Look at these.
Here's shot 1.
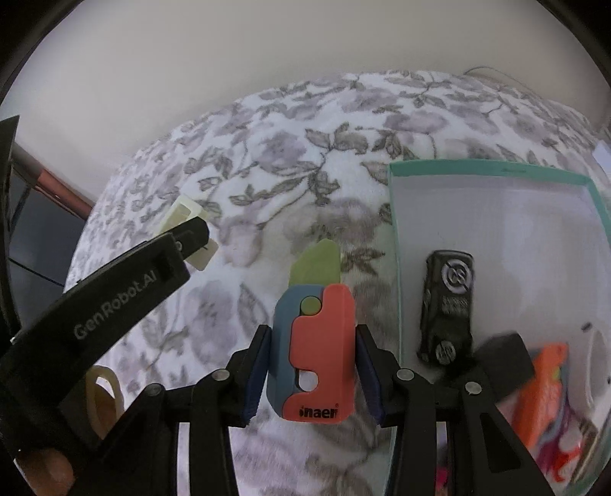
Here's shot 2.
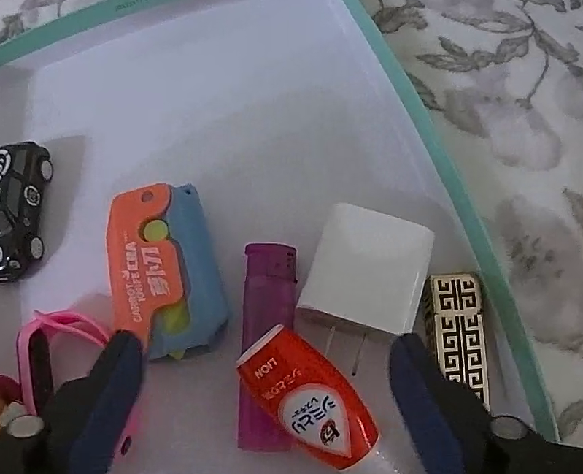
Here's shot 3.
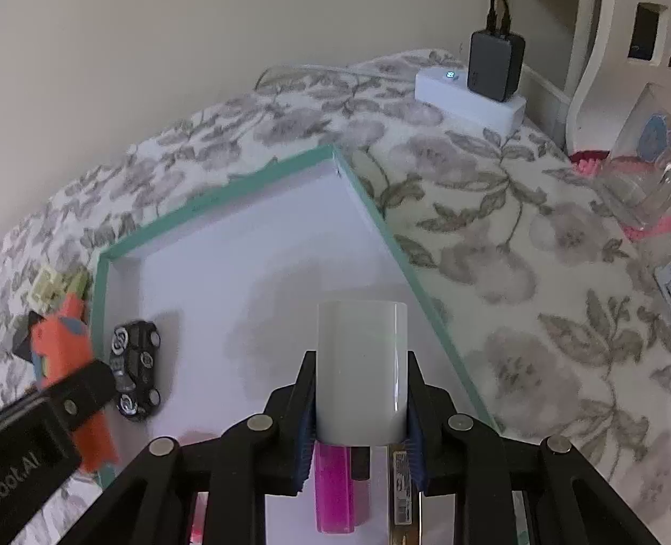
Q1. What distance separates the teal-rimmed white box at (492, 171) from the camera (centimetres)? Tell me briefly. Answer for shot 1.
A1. Somewhere near 13.4 centimetres.

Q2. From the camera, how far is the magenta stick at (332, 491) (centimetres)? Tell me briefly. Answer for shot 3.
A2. Roughly 14.2 centimetres.

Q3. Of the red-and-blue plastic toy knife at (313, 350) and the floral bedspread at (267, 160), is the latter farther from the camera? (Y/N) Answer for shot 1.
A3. Y.

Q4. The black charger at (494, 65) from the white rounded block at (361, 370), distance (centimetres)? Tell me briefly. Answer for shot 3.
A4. Just about 28.6 centimetres.

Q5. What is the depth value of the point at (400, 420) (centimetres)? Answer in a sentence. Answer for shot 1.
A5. It's about 6.1 centimetres away.

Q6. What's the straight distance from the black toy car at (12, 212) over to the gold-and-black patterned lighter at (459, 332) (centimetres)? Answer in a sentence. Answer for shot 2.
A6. It's about 20.0 centimetres.

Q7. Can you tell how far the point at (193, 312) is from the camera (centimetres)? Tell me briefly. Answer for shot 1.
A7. Around 20.2 centimetres.

